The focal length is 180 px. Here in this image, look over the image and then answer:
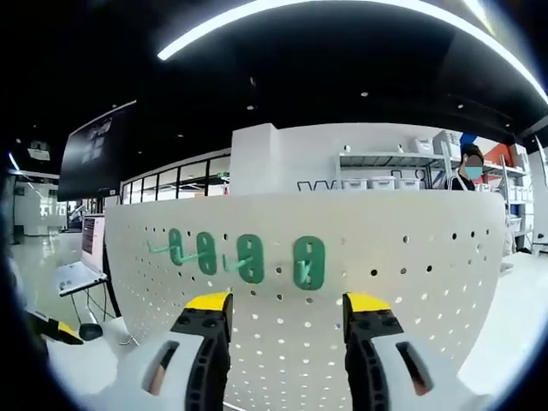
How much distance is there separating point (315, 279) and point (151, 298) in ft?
0.880

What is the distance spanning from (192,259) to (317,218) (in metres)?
0.139

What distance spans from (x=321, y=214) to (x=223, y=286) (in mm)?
118

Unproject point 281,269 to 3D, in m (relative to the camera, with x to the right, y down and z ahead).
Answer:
(-0.002, 0.049, 0.146)

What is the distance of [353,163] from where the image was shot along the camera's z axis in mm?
2278

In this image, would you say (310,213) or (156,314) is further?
(156,314)

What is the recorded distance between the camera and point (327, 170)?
8.414 ft

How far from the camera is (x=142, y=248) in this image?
21.2 centimetres

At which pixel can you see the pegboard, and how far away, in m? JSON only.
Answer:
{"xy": [411, 291], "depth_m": 0.113}

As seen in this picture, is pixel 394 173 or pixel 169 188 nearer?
pixel 394 173

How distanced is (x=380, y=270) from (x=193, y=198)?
0.624 ft

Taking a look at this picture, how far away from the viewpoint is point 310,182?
264.1 centimetres

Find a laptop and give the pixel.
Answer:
[73,276]

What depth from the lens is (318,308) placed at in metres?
0.136

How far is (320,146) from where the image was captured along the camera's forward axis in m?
2.612

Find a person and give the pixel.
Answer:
(473, 167)

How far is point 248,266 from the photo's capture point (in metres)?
0.155

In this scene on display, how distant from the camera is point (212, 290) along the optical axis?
167 millimetres

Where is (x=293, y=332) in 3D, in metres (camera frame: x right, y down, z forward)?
(0.008, 0.114, 0.141)

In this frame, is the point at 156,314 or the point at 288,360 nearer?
the point at 288,360
